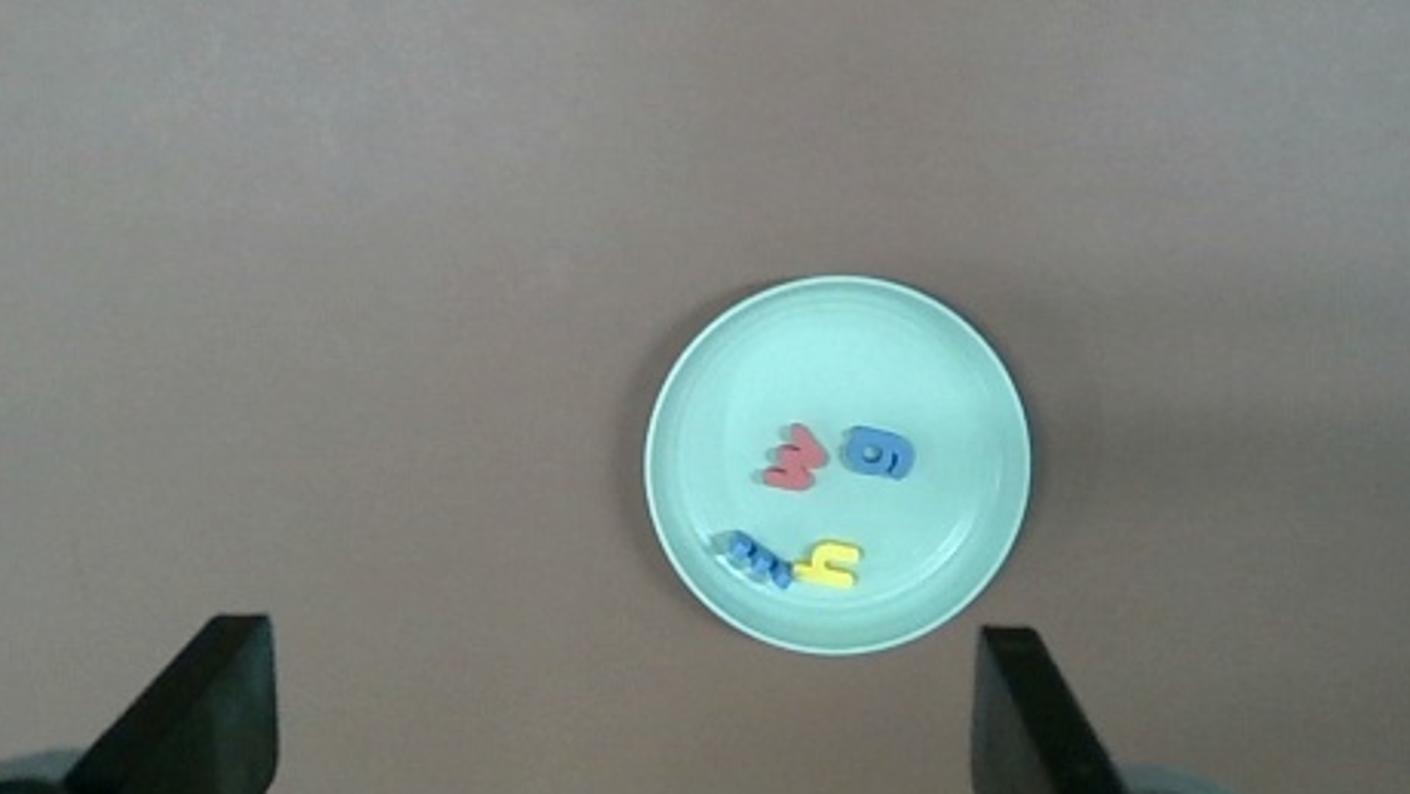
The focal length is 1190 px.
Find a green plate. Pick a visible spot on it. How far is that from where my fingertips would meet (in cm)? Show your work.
Where the fingertips would meet: pixel (627, 686), depth ~ 16.4 cm
Green plate: pixel (838, 354), depth ~ 62.9 cm
Ahead = object depth - fingertip depth = 62.9 - 16.4 = 46.5 cm
Right of the fingertips ~ 8.2 cm
Down from the fingertips ~ 0.0 cm
Distance = sqrt(ahead**2 + right**2 + down**2) = sqrt(46.5**2 + 8.2**2 + 0.0**2) = 47.2 cm
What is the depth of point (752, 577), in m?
0.631
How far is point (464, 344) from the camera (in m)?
0.633
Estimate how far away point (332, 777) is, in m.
0.647
